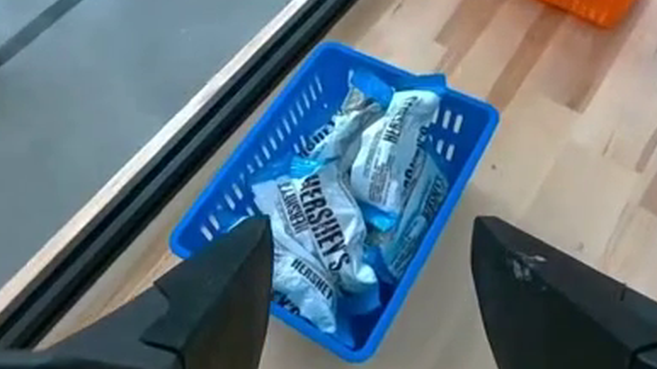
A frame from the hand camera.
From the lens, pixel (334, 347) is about 24cm away.
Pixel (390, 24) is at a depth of 41cm.
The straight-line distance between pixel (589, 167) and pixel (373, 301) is 16cm.
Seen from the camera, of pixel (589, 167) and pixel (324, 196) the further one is pixel (589, 167).
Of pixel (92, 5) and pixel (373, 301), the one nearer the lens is pixel (373, 301).
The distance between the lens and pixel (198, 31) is 161cm.
